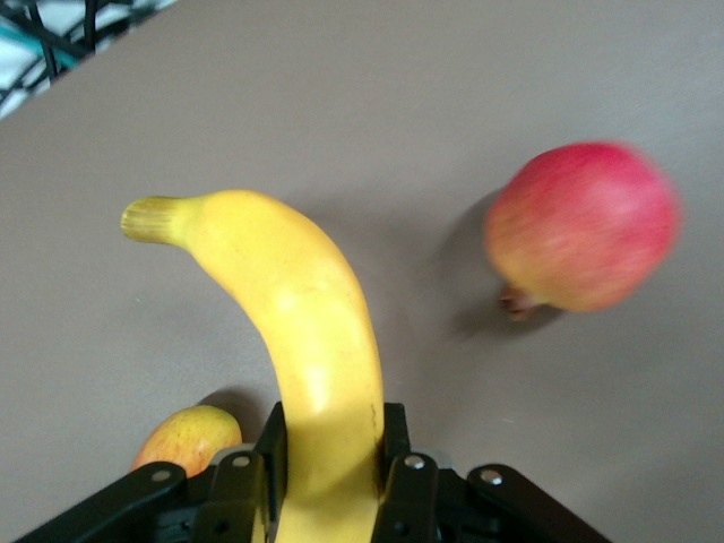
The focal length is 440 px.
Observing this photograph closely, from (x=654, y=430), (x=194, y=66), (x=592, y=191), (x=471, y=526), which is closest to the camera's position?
(x=471, y=526)

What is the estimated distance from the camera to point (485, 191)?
0.244m

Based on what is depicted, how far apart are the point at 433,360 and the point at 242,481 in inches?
6.01

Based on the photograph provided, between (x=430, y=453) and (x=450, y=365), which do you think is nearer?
(x=430, y=453)

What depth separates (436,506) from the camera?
95 mm

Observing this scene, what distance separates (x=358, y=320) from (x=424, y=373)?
121mm

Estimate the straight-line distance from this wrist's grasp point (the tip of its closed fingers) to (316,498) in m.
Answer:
0.034

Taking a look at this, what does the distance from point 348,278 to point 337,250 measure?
1.1 cm

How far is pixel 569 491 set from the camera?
0.772 ft

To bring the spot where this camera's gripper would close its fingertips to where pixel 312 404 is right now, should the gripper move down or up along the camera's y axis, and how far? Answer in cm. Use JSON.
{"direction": "up", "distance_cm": 2.4}

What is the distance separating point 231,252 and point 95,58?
226 millimetres

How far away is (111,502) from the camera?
0.324 ft

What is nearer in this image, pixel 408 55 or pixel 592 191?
pixel 592 191

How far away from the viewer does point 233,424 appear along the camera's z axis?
229mm

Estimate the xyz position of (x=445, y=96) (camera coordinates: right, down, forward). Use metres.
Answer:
(0.045, -0.102, 0.248)

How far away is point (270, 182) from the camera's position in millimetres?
257

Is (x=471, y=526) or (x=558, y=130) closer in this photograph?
(x=471, y=526)

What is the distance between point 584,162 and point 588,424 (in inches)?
5.65

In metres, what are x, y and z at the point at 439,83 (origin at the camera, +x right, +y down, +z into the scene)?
(0.042, -0.110, 0.248)

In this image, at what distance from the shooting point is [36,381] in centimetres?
26.9

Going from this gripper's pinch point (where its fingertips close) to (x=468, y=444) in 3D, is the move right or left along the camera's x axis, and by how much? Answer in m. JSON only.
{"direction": "right", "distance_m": 0.067}

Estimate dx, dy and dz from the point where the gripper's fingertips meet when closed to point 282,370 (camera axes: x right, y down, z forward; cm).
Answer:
(-1.6, -3.3, -2.7)

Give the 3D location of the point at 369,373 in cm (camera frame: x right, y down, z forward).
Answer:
(0.1, 3.0, 13.6)

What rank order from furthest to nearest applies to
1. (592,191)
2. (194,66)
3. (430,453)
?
(194,66)
(592,191)
(430,453)

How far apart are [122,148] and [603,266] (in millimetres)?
272

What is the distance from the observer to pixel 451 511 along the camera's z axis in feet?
0.351

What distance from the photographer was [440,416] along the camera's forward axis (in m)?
0.243
